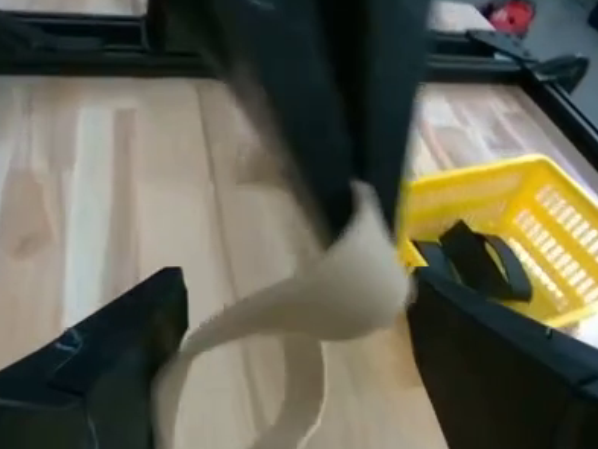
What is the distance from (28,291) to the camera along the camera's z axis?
272 mm

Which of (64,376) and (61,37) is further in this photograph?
(61,37)

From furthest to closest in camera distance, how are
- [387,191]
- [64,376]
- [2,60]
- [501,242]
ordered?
[2,60] → [501,242] → [387,191] → [64,376]

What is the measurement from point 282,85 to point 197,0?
0.092 ft

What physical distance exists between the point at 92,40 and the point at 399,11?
410mm

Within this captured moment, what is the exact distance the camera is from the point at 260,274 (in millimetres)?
315

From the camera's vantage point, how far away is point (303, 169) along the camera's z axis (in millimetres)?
80

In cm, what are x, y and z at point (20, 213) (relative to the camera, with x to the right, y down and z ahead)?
(-18.1, -0.7, 30.6)

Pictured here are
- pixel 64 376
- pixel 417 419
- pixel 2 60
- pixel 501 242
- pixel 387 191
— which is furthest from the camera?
pixel 2 60

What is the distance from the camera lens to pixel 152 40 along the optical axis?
1.364ft

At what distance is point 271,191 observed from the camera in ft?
1.201

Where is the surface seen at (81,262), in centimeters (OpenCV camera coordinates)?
(-13.3, 2.3, 29.2)

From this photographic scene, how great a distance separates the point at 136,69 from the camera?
41.8 centimetres

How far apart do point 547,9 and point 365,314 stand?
371.3cm

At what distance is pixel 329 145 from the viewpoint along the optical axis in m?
0.080

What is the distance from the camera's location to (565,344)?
0.246 ft

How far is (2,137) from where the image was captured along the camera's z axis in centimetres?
34.5

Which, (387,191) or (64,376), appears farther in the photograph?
(387,191)

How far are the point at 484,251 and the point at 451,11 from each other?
0.418m

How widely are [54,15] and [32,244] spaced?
0.250 meters

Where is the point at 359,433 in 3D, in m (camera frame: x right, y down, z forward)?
(0.031, 0.108, 0.264)

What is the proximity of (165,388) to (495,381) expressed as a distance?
0.180 ft

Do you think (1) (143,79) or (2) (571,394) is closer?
(2) (571,394)
